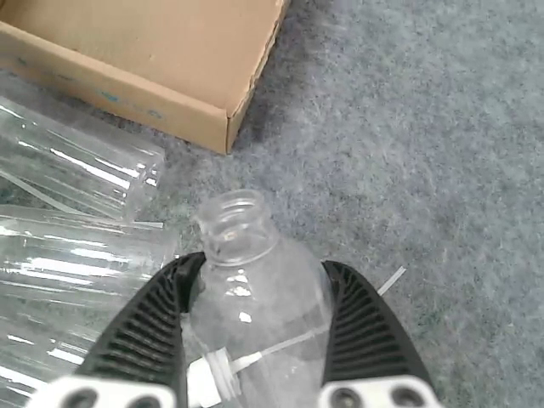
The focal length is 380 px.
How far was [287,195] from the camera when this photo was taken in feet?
0.717

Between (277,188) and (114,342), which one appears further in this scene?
(277,188)

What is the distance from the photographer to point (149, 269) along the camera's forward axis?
20.3 centimetres

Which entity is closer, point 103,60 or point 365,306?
point 365,306

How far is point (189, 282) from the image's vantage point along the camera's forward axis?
12.1 cm

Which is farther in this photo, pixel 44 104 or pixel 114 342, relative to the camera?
pixel 44 104

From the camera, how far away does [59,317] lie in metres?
0.195

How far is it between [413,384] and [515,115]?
22.4cm

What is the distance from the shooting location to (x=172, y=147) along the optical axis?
217 mm

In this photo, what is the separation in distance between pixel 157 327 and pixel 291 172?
140 millimetres

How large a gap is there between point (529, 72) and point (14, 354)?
338mm

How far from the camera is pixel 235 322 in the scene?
124mm

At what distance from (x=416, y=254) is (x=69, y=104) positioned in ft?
0.701

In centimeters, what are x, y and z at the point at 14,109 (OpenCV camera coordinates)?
(-14.8, -5.3, 21.3)

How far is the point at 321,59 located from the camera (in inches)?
9.35

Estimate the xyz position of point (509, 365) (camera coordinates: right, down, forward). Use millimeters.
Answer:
(126, 88, 211)

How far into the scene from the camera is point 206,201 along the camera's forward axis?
0.213m

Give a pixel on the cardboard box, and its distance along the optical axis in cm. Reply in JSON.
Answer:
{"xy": [128, 97], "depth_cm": 18.4}
